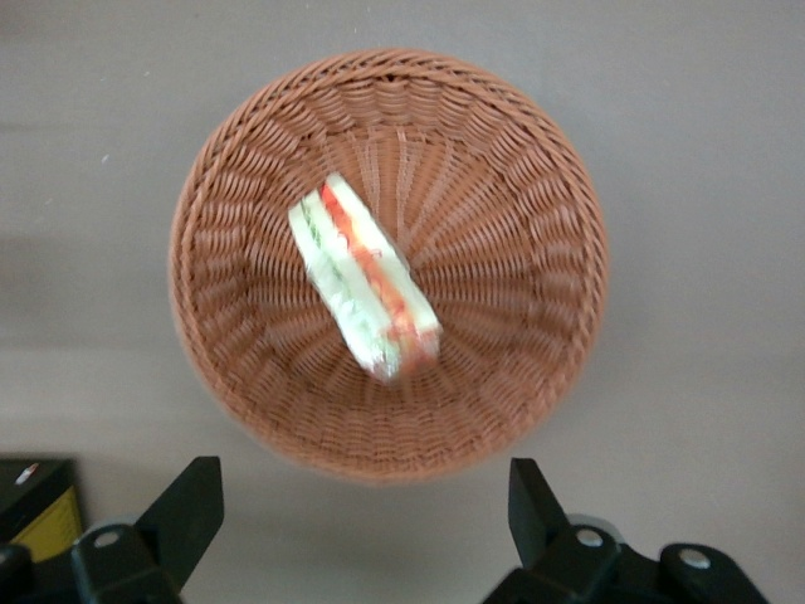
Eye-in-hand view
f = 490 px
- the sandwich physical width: 5.2 cm
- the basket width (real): 28.9 cm
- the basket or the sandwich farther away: the basket
